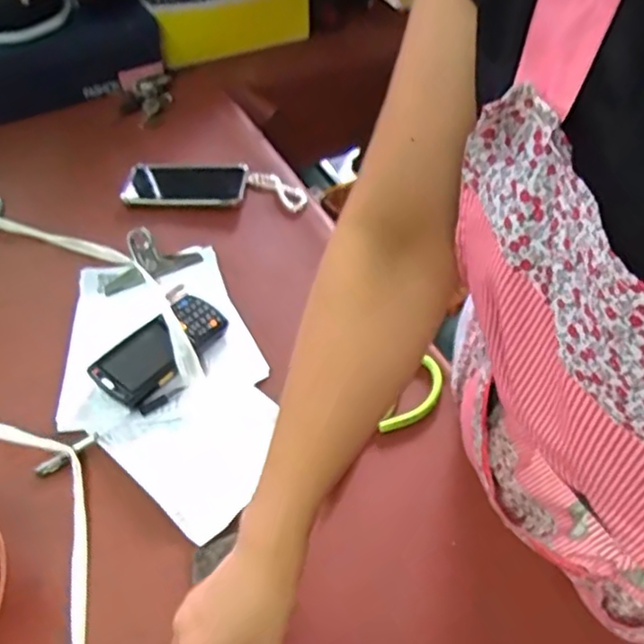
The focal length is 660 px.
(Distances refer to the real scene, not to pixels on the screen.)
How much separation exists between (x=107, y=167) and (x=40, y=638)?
0.680 metres

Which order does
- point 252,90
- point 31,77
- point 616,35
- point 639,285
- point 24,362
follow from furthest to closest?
point 252,90 > point 31,77 > point 24,362 > point 616,35 > point 639,285

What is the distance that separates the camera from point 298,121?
1.217 m

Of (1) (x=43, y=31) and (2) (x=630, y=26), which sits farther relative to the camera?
(1) (x=43, y=31)

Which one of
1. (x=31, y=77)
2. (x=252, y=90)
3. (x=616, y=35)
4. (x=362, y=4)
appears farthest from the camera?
(x=362, y=4)

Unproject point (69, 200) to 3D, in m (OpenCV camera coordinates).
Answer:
(-0.381, -0.184, 0.994)

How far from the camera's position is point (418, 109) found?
323 millimetres

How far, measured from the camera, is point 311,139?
49.41 inches

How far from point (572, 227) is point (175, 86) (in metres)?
0.987

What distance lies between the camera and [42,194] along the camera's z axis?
3.298 feet

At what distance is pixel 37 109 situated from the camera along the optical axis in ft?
3.406

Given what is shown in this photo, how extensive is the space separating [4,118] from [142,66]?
23.0 cm

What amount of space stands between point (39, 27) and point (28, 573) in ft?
2.717

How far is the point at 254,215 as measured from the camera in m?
0.872

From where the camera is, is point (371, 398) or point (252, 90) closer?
point (371, 398)

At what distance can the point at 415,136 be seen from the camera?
32.9 centimetres

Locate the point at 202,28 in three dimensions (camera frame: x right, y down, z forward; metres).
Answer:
(-0.206, -0.508, 1.139)

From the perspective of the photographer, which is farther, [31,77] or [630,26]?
[31,77]

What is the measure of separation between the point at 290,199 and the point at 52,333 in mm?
348

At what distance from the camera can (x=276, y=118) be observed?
1177mm

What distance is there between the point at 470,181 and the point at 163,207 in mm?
656

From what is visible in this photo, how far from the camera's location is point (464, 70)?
0.302 m

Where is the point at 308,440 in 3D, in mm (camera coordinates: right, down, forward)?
(-8, 77, 429)
